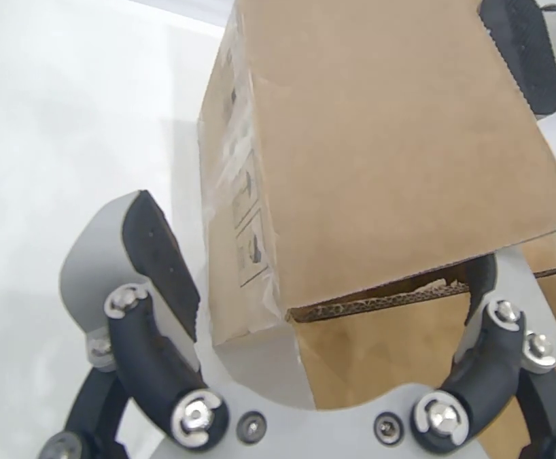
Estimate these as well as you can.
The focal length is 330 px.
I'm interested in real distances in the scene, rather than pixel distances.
- the spot at pixel <7, 415> / the spot at pixel <481, 373> distance: 11.2 inches
- closer: the spot at pixel <7, 415> or the spot at pixel <504, 274>: the spot at pixel <504, 274>
- depth at the spot at pixel <126, 336>: 3.1 inches
- distance from camera to the spot at pixel <103, 132>: 12.7 inches
- the spot at pixel <173, 404> distance to camera: 2.8 inches
- farther one between the spot at pixel <481, 373> and the spot at pixel <172, 91>: the spot at pixel <172, 91>
